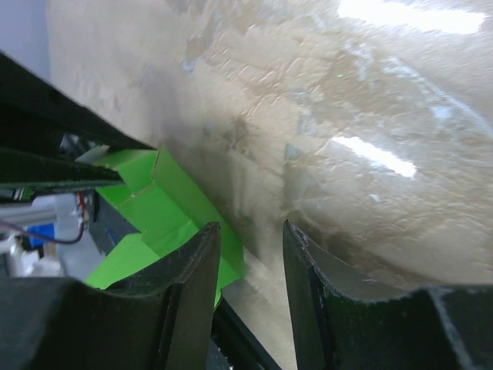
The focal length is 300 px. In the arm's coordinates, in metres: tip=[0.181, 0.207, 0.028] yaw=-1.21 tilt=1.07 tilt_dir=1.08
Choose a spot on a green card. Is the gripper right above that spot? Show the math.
Green card: pixel (166, 212)
Going straight down, the gripper lands at: (279, 219)
Error right in the picture: about -0.018 m
Error up in the picture: about 0.009 m
Picture right, in the arm's axes = (cos(yaw), sin(yaw)) = (cos(-1.21), sin(-1.21)) = (0.353, -0.936)
Picture up, in the arm's axes = (-sin(yaw), cos(yaw)) = (0.936, 0.353)
Move = error right * picture right + error up * picture up = -0.018 * (0.353, -0.936) + 0.009 * (0.936, 0.353) = (0.002, 0.020) m
New position = tip + move = (0.181, 0.207) + (0.002, 0.020) = (0.183, 0.227) m
Length of the move = sqrt(0.002^2 + 0.020^2) = 0.02010 m
Lined up (within 0.02 m)? 0.02010 >= 0.02, so no
